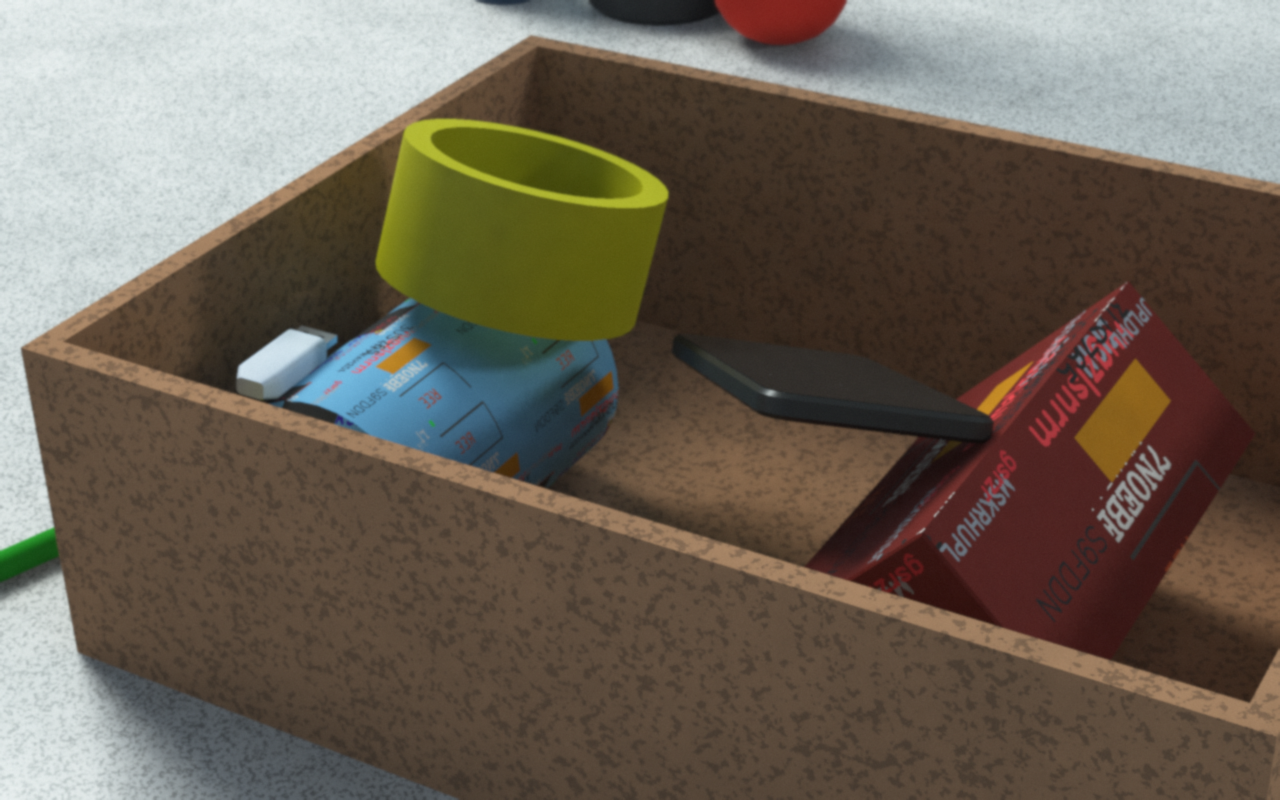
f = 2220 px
Q: Camera distance of the point at (1195, 161)?
A: Somewhere near 1086 millimeters.
Q: depth of the point at (980, 105) relative to the phone at (829, 389), how much more
A: The point at (980, 105) sits 480 millimeters further back.
Q: What's the depth of the plug at (283, 363) in this frame?
A: 742 millimeters from the camera.
